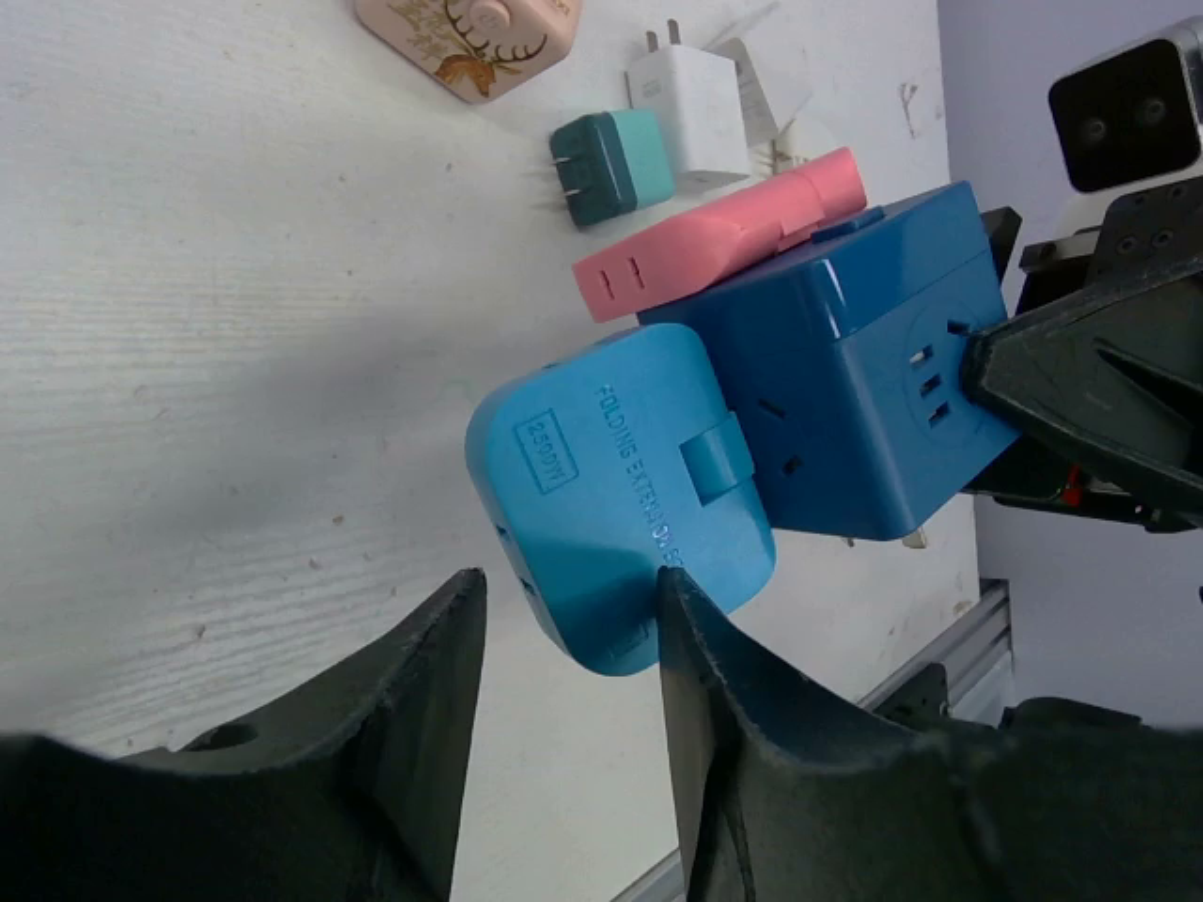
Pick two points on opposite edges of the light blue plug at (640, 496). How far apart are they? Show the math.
True size ~ 5.6 cm
Edges: (509, 557), (748, 447)
Size in the image = sqrt((748 - 509)**2 + (557 - 447)**2) = 263 px
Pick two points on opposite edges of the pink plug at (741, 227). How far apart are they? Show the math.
True size ~ 7.0 cm
Edges: (584, 300), (857, 174)
Size in the image = sqrt((857 - 584)**2 + (300 - 174)**2) = 301 px
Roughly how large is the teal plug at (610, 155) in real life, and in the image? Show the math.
True size ~ 4.0 cm
Edges: (596, 113), (629, 211)
Size in the image = sqrt((629 - 596)**2 + (211 - 113)**2) = 103 px
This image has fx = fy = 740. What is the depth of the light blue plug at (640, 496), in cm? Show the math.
Depth = focal length * true size / size in the image = 740 * 5.6 / 263 = 15.8 cm
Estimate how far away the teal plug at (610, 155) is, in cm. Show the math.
Depth = focal length * true size / size in the image = 740 * 4.0 / 103 = 28.7 cm
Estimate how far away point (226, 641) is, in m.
0.208
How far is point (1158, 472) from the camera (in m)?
0.160
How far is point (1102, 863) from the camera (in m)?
0.030
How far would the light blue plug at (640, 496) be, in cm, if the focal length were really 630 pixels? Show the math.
Depth = focal length * true size / size in the image = 630 * 5.6 / 263 = 13.4 cm
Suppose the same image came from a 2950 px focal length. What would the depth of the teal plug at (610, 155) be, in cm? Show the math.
Depth = focal length * true size / size in the image = 2950 * 4.0 / 103 = 114.6 cm
